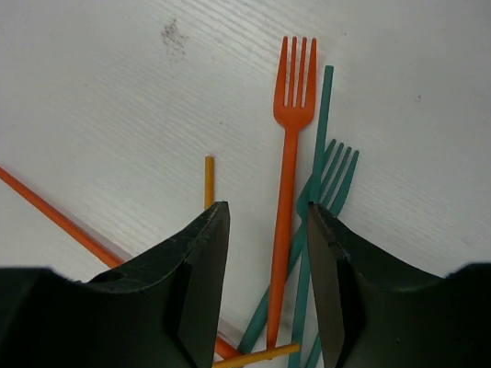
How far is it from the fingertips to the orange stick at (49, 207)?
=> Roughly 14.5 cm.
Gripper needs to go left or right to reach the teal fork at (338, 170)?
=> Right.
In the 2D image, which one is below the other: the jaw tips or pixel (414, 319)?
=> Pixel (414, 319).
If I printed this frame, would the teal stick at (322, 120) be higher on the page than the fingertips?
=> Yes.
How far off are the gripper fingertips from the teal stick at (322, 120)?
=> Roughly 7.3 cm.
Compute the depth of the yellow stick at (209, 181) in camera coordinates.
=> Roughly 20.7 cm.
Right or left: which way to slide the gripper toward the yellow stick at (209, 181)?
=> Left.
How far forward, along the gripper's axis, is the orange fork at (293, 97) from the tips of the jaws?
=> Roughly 7.6 cm.
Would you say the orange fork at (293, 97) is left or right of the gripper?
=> Right.
